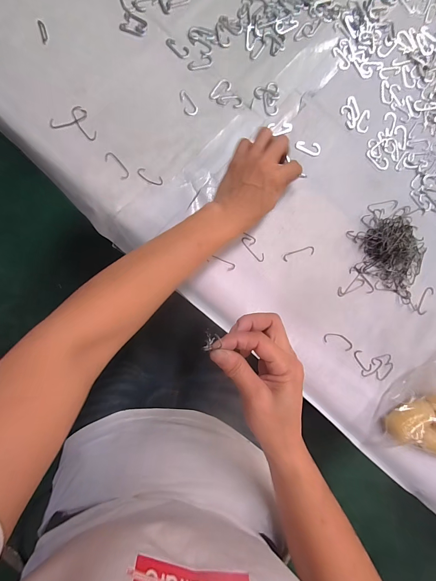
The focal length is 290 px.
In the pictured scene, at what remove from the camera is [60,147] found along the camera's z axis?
387 mm

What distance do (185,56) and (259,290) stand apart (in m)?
0.347

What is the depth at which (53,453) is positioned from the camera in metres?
0.207

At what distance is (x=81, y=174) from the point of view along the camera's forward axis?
38.9 centimetres

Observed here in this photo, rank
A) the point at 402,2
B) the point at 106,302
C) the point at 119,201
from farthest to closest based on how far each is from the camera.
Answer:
the point at 402,2 > the point at 119,201 > the point at 106,302

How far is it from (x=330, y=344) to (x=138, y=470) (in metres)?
0.282

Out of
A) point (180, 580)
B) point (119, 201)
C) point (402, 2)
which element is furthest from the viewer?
point (402, 2)

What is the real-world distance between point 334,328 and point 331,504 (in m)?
0.202

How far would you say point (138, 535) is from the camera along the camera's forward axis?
0.207m

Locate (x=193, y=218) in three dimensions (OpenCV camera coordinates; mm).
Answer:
(-27, -80, 323)

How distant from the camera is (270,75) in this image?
16.62 inches

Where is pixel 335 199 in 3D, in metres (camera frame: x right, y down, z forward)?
(0.166, -0.130, 0.416)

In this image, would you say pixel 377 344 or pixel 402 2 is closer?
pixel 377 344

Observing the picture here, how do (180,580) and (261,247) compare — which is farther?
(261,247)

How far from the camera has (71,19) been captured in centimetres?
39.5

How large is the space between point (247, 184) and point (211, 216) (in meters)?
0.054

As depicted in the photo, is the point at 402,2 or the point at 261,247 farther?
the point at 402,2

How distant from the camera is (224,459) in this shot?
0.350 m

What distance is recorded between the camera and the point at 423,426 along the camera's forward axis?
36.4cm

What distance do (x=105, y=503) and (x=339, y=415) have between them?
0.296 m

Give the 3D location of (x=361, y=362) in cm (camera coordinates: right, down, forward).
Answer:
(19.4, 9.7, 39.6)

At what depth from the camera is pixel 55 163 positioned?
0.391 metres

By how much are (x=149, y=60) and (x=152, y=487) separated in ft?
1.786
